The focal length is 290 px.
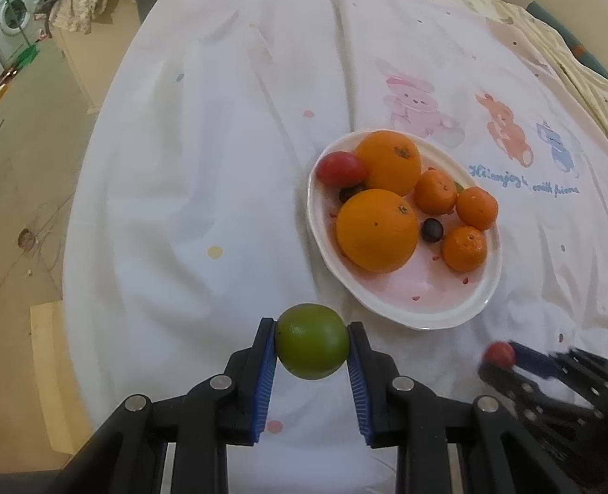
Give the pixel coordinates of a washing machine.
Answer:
[11, 14]

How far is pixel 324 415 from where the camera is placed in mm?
175

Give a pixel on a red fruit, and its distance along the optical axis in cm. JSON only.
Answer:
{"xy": [500, 355], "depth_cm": 17.2}

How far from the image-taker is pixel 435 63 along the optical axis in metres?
0.366

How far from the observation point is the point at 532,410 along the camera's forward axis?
110mm

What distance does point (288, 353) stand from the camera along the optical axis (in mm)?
106

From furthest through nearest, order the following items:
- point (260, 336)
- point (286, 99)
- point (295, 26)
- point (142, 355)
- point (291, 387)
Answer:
point (295, 26) > point (286, 99) > point (291, 387) > point (142, 355) > point (260, 336)

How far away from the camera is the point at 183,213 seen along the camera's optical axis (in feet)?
0.624

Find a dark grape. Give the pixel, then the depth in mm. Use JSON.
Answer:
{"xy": [432, 229], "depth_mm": 243}

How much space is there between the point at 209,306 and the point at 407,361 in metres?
0.154

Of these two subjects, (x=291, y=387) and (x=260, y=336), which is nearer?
(x=260, y=336)

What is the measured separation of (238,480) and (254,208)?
0.644 feet

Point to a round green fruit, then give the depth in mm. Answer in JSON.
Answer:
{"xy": [311, 348], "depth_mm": 104}

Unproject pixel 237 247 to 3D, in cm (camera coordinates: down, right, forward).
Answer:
(0.0, -4.6, 19.6)

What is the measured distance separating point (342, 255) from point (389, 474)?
17.4 cm

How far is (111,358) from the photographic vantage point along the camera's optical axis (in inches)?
6.20

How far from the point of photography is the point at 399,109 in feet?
1.006

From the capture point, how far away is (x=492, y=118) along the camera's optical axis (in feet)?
1.113

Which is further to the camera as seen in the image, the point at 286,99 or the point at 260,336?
the point at 286,99

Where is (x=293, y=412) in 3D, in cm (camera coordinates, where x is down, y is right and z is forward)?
(11.2, -0.8, 17.1)

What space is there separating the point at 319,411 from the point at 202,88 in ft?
0.955
